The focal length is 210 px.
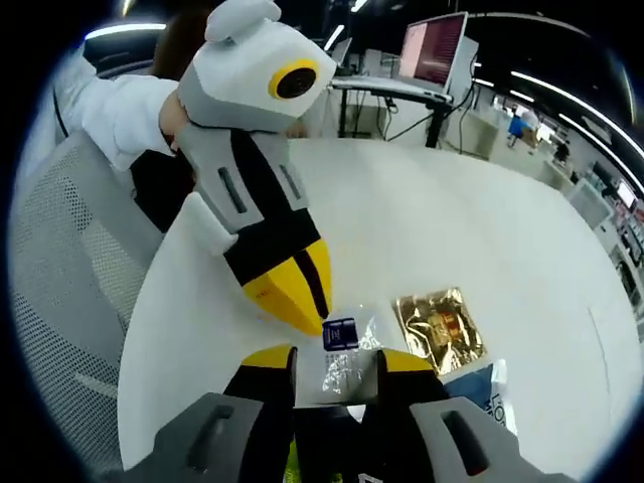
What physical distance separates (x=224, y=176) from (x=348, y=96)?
151.8 centimetres

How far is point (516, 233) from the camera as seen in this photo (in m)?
0.227

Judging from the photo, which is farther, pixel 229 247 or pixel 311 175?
pixel 311 175

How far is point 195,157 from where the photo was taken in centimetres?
7.6

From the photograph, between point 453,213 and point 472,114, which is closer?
point 453,213

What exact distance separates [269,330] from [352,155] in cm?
30.0

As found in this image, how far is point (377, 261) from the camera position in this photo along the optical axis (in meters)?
0.177

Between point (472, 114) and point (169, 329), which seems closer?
point (169, 329)

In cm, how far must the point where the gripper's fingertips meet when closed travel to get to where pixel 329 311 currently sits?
2.3

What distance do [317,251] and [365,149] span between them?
298 mm

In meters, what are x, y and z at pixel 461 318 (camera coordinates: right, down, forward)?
(0.100, 0.053, 0.141)

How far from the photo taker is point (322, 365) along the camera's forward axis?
0.383ft

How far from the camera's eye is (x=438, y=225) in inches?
8.55

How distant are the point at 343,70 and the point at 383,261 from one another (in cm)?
64.6

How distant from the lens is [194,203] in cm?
7.8

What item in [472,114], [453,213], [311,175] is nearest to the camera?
[453,213]

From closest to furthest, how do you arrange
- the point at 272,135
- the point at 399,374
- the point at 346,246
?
the point at 399,374, the point at 272,135, the point at 346,246

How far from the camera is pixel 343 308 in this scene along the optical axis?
0.145 m

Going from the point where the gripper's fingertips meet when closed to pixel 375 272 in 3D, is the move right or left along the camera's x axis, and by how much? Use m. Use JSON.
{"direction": "right", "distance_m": 0.022}

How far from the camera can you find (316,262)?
12.7 cm

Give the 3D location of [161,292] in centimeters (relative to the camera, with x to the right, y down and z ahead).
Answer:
(-15.1, 3.6, 13.7)

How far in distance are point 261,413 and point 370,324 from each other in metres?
0.101

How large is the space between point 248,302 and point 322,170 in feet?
0.691

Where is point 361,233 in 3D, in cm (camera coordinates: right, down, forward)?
(2.5, -1.6, 19.8)

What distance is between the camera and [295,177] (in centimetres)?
13.8

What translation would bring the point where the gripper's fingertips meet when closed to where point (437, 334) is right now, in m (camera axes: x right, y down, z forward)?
(0.062, 0.005, 0.004)

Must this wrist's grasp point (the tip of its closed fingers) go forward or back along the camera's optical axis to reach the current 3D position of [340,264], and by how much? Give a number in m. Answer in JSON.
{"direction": "forward", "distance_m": 0.045}
